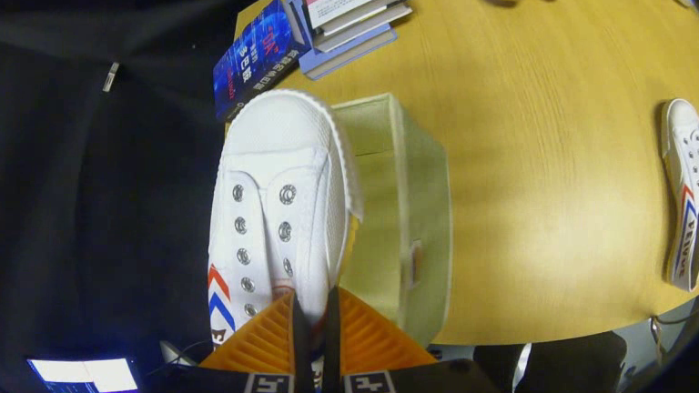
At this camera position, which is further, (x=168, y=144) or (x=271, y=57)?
(x=168, y=144)

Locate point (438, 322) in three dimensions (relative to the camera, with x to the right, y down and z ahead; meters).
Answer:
(0.106, 0.168, 0.309)

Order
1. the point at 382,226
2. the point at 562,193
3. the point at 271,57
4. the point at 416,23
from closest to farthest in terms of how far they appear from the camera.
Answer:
the point at 382,226 → the point at 562,193 → the point at 416,23 → the point at 271,57

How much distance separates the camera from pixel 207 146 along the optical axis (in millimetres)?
968

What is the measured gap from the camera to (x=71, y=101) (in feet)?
1.91

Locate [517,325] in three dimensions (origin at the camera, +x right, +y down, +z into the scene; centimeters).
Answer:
(20.8, 18.2, 29.0)

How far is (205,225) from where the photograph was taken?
0.94 meters

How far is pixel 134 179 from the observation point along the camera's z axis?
30.21 inches

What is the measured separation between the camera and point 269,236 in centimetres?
13.8

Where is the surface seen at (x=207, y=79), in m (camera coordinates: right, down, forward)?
(-0.508, -0.485, 0.918)

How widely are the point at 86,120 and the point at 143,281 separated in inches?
24.66

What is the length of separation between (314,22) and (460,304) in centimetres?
47.7

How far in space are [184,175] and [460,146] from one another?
2.923 feet

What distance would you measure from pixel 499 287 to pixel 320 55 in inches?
17.79

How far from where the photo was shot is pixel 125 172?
745 millimetres

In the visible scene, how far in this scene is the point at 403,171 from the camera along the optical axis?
20.6 cm

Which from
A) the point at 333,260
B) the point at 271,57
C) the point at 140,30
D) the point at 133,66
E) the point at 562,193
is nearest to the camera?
the point at 333,260

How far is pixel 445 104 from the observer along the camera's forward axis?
1.169 ft

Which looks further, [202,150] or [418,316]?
[202,150]

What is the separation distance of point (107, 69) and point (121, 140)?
307mm

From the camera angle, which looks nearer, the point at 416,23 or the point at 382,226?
the point at 382,226

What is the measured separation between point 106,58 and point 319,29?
0.86 m

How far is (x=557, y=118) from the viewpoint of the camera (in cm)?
27.6
